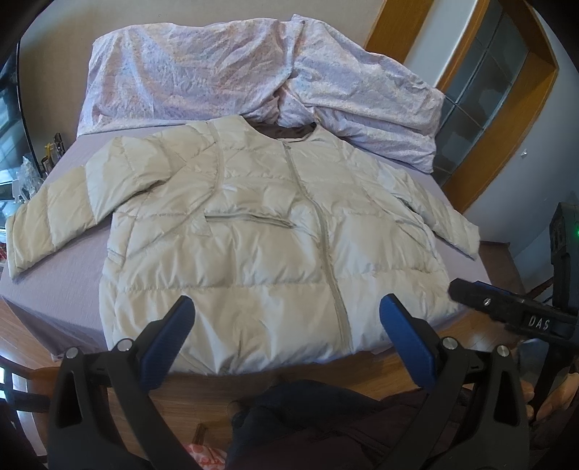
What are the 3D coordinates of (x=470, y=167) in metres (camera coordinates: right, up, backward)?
(1.366, 0.516, -1.212)

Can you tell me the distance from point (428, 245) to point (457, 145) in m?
1.451

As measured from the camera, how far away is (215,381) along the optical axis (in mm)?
770

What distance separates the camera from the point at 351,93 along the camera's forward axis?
0.506m

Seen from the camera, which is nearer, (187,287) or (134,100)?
(187,287)

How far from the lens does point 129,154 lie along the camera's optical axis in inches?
11.45

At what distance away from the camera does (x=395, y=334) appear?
3.54 inches

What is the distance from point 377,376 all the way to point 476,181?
148.1 centimetres

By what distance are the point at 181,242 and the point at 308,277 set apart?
6.05 inches

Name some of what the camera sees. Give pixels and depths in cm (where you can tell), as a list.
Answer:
- cream quilted puffer jacket (253,239): 26.1 cm
- crumpled pink-lilac duvet (235,72): 43.8 cm
- lilac sheet (62,289)

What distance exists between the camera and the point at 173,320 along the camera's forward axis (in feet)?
0.275

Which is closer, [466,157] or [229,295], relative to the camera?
[229,295]

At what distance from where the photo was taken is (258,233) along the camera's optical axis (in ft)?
0.884

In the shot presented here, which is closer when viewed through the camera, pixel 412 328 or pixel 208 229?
pixel 412 328

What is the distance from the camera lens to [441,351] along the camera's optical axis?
61 millimetres

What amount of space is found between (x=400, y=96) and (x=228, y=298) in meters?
0.719

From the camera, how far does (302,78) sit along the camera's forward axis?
0.487 metres

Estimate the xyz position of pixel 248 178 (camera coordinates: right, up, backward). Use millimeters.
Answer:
(-69, 96, -355)
